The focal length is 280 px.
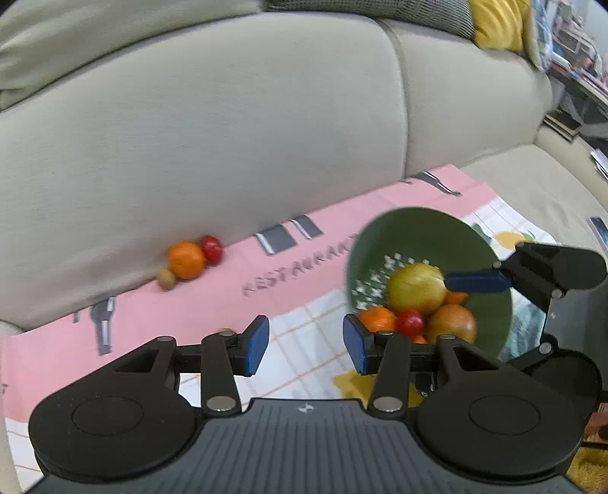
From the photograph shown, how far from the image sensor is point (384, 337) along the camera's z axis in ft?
0.333

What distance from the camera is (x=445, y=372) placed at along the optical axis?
0.072 meters

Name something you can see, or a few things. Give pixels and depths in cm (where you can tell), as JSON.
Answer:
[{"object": "yellow cushion", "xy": [498, 22]}, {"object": "cloth", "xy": [304, 274], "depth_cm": 33.4}, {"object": "small brown fruit", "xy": [166, 278], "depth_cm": 31.5}, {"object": "backrest", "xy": [227, 133], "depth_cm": 30.3}, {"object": "green colander bowl", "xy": [436, 236], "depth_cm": 32.0}, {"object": "small red fruit", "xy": [211, 249], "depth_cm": 34.2}]

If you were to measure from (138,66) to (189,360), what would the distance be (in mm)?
318

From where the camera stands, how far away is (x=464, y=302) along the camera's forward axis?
29.1cm

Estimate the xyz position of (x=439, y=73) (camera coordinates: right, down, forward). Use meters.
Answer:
(0.242, -0.332, 0.405)

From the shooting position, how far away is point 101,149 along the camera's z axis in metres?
0.238

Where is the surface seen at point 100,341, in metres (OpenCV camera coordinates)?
(-0.243, 0.102, 0.257)

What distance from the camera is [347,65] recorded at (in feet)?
1.091

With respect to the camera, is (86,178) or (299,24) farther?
(299,24)

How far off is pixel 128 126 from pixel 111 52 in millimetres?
113

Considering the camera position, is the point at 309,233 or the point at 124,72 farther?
the point at 309,233

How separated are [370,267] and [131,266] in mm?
300

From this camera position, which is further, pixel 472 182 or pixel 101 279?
pixel 472 182

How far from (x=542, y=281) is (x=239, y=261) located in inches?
12.50

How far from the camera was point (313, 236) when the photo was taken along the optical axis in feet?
1.236

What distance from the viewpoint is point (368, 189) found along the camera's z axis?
450mm

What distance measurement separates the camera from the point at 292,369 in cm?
26.3
